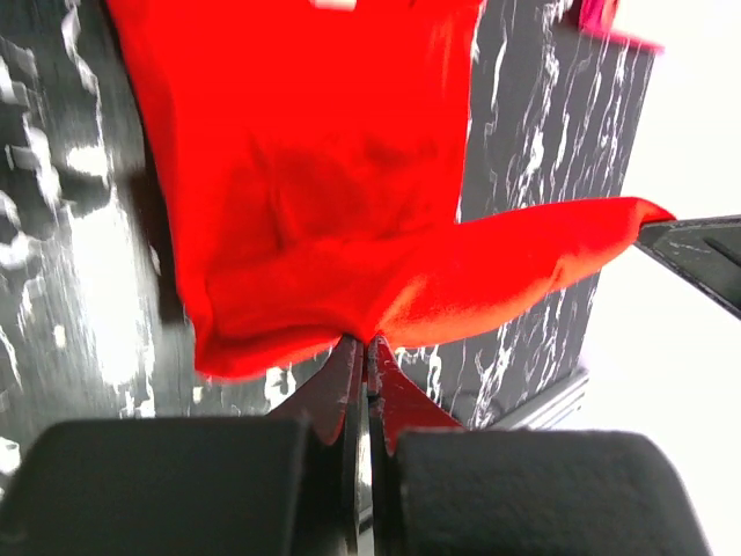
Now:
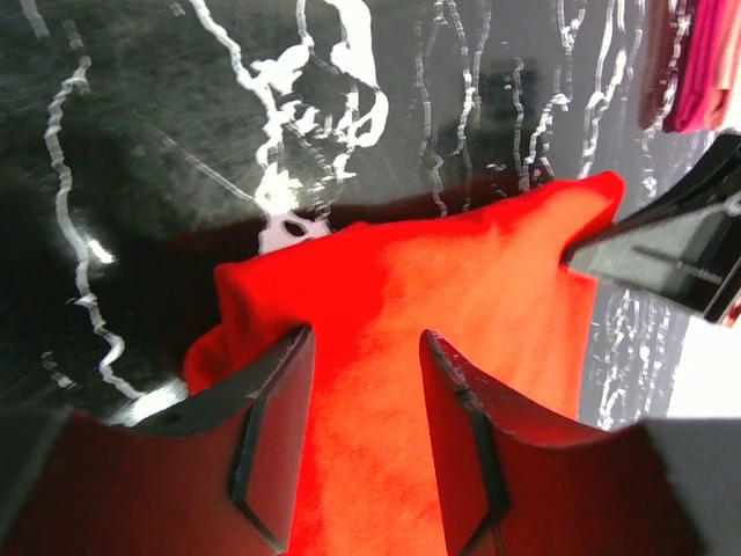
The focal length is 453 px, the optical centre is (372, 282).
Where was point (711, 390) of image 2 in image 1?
[625, 322]
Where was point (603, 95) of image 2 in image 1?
out of view
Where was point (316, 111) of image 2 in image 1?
out of view
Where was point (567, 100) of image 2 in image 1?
out of view
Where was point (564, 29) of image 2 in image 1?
out of view
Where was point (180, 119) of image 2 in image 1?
out of view
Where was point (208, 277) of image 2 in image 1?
out of view
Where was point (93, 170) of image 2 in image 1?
out of view
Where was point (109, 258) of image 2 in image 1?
out of view
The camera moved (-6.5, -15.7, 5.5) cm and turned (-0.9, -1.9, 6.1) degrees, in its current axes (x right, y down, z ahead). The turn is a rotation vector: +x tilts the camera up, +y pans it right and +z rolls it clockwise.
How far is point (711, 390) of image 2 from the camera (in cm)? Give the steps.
In image 1: (625, 322)
Lens distortion: small
With the camera's turn undone = (625, 322) rotated by (0.9, 1.9, -6.1) degrees = (647, 287)
Parallax in y = 287 - 390 = -103 px
Pixels from centre = 287 - 282 = 5 px
Depth = (focal length * move down - pixels from centre * move ahead) / parallax = (453 * (-15.7) - 5 * 5.5) / (-103) = (-7112.1 - 27.5) / (-103) = -7139.6 / (-103) = 69.3 cm
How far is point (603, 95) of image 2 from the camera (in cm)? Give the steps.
In image 1: out of view, so can't triangulate
Estimated depth ~ 28.2 cm
